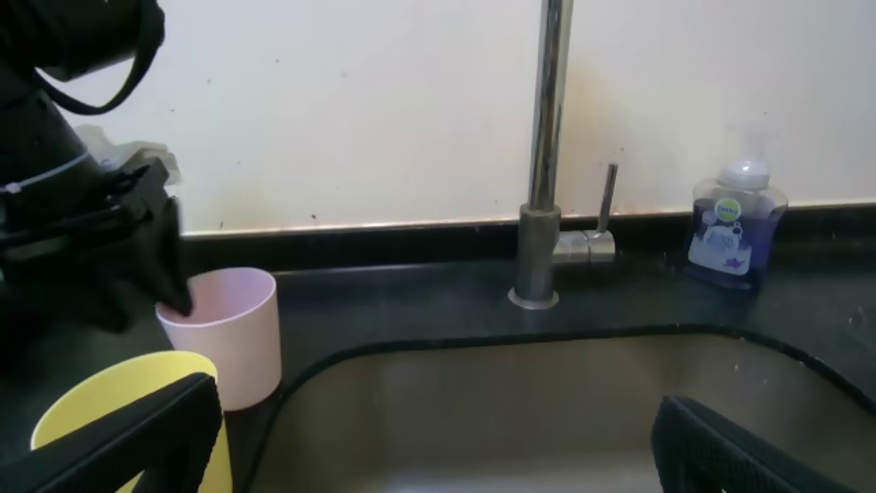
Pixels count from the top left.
- Looking from the camera, where would a wedge on the soap bottle seen at (741,206) stop it from drifting sideways into the pink cup seen at (229,330), right or left?
- Left.
- Which one, the faucet or the pink cup seen at (229,330), is not the rightmost of the two?
- The pink cup.
- Which of the soap bottle seen at (741,206) or the yellow cup seen at (114,388) would a ball rolled straight from the camera at constant speed hit first, if aimed at each in turn?
- The yellow cup.
- From the camera, which is not to the left of the other, the soap bottle seen at (741,206) or the faucet?
- The soap bottle.
- If this photo were printed mirror-reversed across a two-page spread, which page would the yellow cup seen at (114,388) be on, right or left?
- Right.
- If y coordinates were measured upward from the bottom edge of the photo, which of the faucet or the pink cup seen at (229,330) would have the larger y?
- The faucet.
